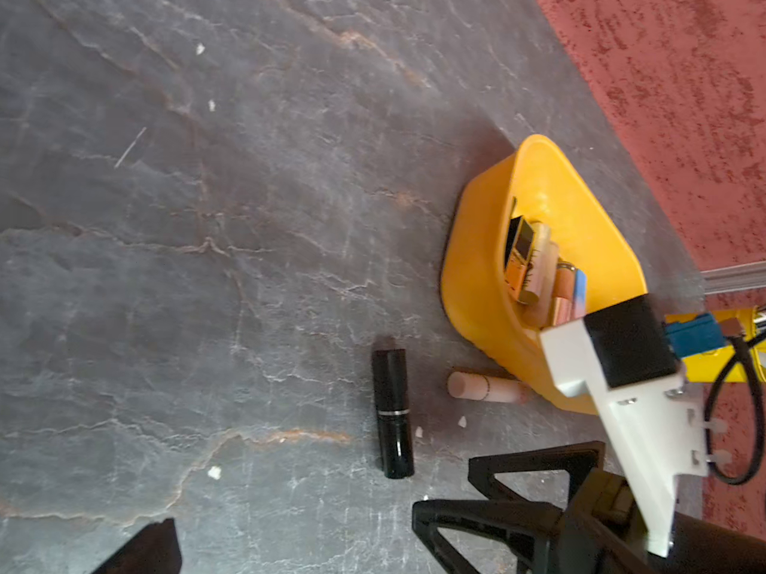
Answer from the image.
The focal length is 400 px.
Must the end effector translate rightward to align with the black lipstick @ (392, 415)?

yep

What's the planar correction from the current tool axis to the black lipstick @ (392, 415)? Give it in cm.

Move the gripper 1.5 cm right and 8.1 cm down.

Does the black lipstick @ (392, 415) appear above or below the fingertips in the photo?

In the photo, the black lipstick @ (392, 415) is above the fingertips.

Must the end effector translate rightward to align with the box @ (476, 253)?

yep

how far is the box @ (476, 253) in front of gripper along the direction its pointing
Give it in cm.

That'd be 20.4 cm.

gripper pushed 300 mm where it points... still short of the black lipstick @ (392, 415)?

nope

